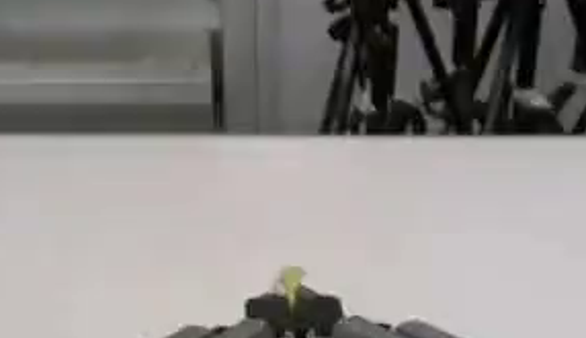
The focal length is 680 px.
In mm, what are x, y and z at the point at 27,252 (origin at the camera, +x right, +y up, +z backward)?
(-178, -56, -449)

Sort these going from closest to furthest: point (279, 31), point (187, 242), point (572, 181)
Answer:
1. point (187, 242)
2. point (572, 181)
3. point (279, 31)

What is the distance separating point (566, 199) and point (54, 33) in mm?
1167

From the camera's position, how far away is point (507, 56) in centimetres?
116.6

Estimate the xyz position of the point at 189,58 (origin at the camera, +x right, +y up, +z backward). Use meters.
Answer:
(-0.190, 0.202, -1.237)

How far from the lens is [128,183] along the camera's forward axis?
1.824ft

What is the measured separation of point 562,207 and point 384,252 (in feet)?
0.496

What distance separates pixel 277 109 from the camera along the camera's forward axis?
5.318 ft

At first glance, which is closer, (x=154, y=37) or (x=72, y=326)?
(x=72, y=326)

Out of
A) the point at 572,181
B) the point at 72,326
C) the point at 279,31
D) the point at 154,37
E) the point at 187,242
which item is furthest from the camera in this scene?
the point at 279,31

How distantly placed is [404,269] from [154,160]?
0.885ft

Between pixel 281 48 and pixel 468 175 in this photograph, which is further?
pixel 281 48

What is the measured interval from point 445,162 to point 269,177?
0.153 metres

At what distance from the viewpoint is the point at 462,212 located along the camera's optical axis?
499 millimetres

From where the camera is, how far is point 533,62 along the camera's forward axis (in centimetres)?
122.2

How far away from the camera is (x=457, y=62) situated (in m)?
1.194

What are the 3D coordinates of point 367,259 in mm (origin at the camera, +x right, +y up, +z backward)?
(47, -57, -436)

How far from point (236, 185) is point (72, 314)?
0.197 metres

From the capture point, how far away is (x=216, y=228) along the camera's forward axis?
0.478 meters

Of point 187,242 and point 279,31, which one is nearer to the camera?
point 187,242

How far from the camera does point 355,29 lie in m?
1.153

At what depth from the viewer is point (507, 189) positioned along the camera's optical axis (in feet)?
1.750

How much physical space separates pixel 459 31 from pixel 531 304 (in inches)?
32.99
